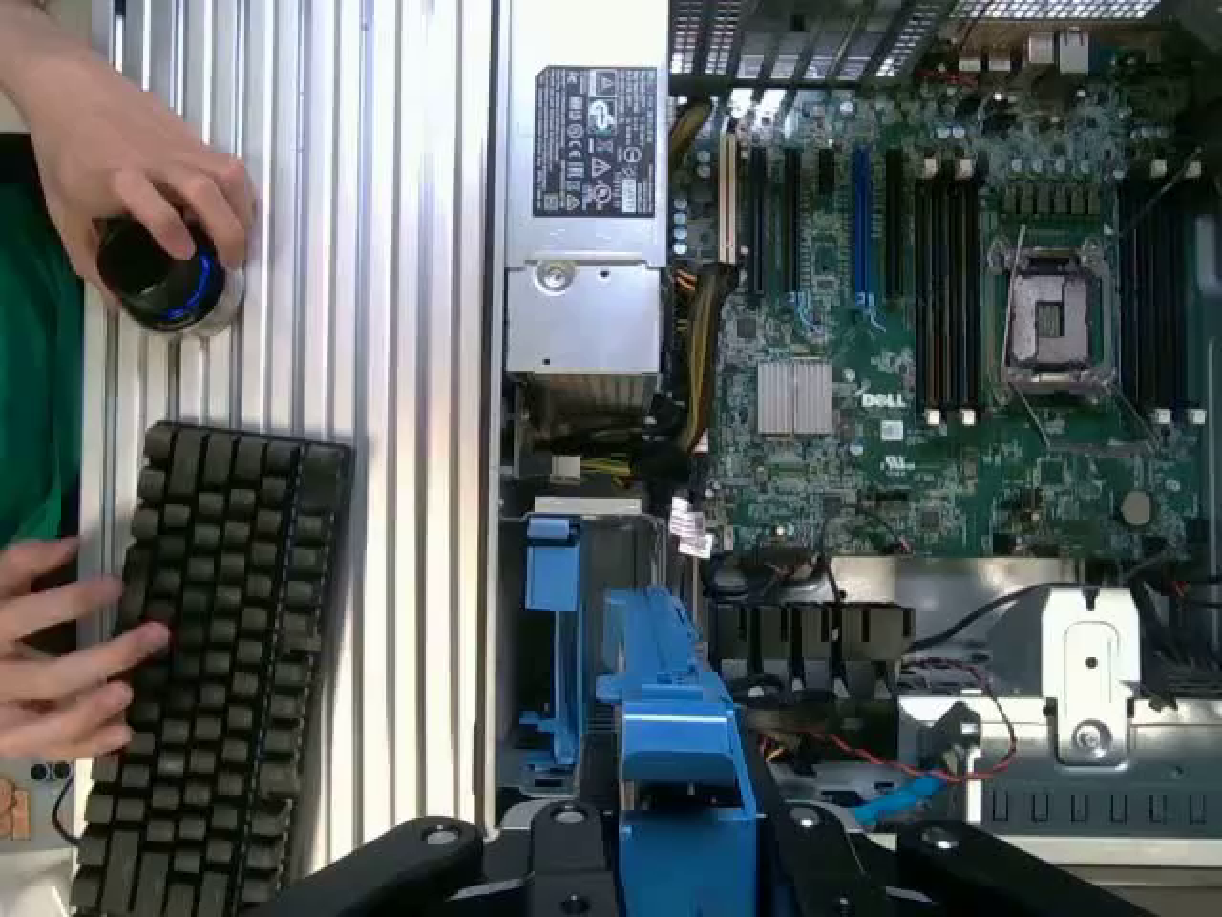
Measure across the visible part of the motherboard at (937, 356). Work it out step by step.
Physical span ≈ 28.7 cm
Opposite edges: (936, 555), (940, 79)
Span in pixels = sqrt((940 - 936)^2 + (555 - 79)^2) = 476 px
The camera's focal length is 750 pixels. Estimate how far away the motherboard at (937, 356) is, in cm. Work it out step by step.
Depth = focal length * physical span / span in pixels = 750 * 28.7 / 476 = 45.2 cm
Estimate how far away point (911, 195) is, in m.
0.448
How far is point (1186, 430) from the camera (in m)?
0.439
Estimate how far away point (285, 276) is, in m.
0.478
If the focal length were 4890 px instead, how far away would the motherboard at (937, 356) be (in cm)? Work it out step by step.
Depth = focal length * physical span / span in pixels = 4890 * 28.7 / 476 = 294.8 cm
